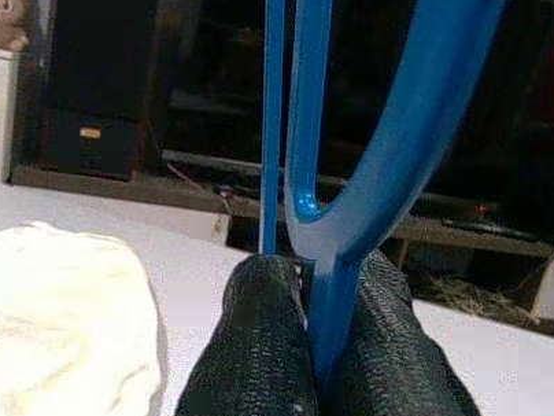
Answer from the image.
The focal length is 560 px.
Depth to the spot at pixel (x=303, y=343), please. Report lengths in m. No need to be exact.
0.07
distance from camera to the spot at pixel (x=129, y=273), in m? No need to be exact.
0.49
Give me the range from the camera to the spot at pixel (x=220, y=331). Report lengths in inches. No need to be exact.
3
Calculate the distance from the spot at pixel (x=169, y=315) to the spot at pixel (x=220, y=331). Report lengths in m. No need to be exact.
0.42
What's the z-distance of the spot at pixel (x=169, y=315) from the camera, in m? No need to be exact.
0.47
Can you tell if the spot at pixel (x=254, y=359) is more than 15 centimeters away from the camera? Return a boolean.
false
